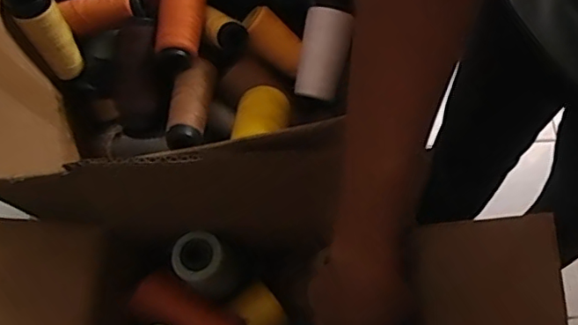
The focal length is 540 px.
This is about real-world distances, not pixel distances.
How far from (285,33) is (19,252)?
34.5 centimetres

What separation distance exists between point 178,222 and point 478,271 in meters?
0.283

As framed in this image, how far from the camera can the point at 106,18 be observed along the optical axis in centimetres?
59.4

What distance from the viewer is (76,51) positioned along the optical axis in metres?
0.596

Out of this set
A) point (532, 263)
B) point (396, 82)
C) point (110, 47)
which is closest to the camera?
point (396, 82)

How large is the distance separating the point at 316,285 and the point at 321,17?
1.010 feet

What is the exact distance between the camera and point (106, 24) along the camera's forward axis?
23.62 inches

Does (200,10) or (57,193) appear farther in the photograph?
(200,10)

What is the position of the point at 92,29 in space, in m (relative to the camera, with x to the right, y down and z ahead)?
(-0.210, -0.144, 0.602)

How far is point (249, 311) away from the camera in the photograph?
56.5 cm

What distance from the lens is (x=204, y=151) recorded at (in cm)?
39.8

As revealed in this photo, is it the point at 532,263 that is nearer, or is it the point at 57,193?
the point at 532,263

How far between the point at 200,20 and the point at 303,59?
117mm

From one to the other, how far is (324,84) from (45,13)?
281mm

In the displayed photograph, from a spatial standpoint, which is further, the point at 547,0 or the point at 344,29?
the point at 344,29

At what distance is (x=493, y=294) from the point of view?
1.388 ft

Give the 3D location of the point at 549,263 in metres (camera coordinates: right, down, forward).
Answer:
(0.203, 0.079, 0.410)

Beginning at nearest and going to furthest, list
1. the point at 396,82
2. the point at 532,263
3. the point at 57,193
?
the point at 396,82 → the point at 532,263 → the point at 57,193

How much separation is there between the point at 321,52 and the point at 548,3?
9.49 inches

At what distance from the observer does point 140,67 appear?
0.583 m

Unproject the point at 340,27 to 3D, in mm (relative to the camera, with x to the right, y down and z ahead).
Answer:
(56, -148, 586)

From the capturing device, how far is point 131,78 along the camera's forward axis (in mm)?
597

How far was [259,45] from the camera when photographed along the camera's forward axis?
0.617 meters
